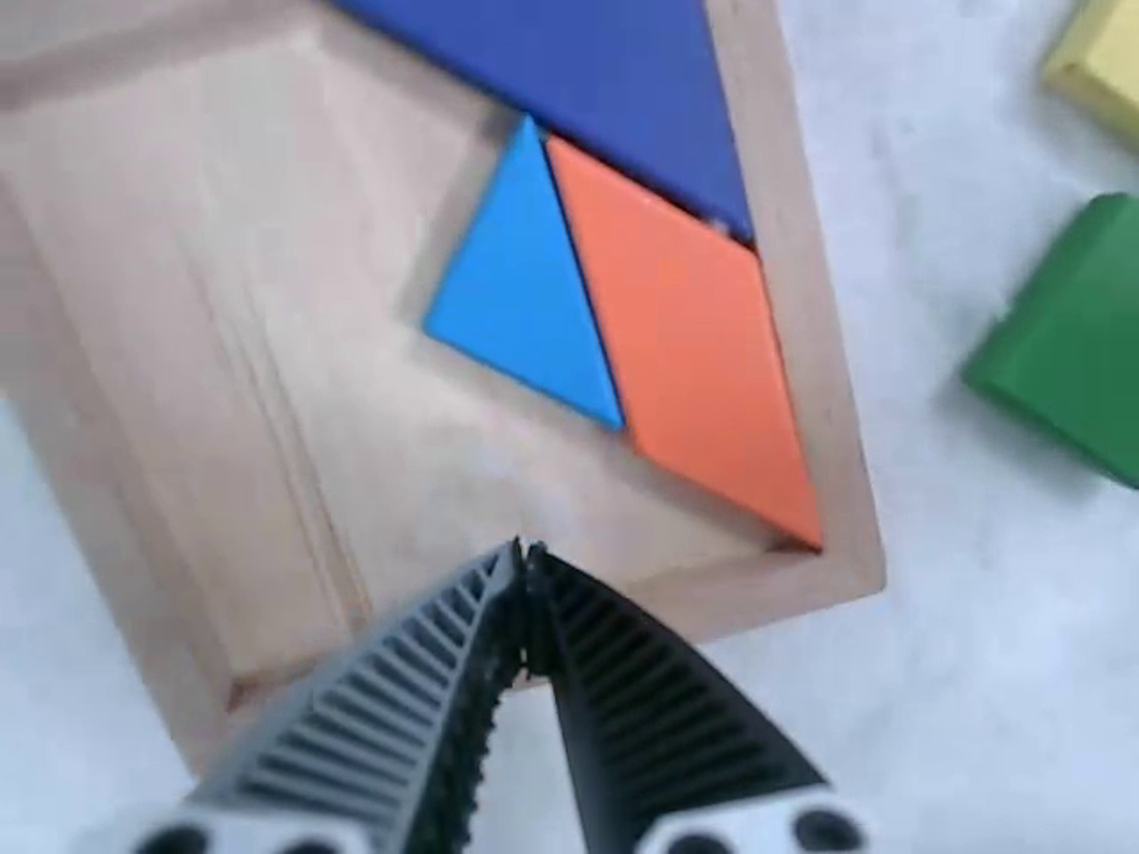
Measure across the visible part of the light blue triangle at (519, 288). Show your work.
Physical size ≈ 2.2 cm
Opposite edges: (427, 316), (579, 271)
Size in pixels = √((579 - 427)² + (316 - 271)²) = 159 px
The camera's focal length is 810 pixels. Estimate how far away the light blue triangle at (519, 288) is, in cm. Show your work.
Depth = focal length · physical size / size in pixels = 810 · 2.2 / 159 = 11.2 cm
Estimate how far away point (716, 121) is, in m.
0.10
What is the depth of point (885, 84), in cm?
10.7
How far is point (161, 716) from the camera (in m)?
0.13
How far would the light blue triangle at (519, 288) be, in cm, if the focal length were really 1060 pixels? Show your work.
Depth = focal length · physical size / size in pixels = 1060 · 2.2 / 159 = 14.7 cm
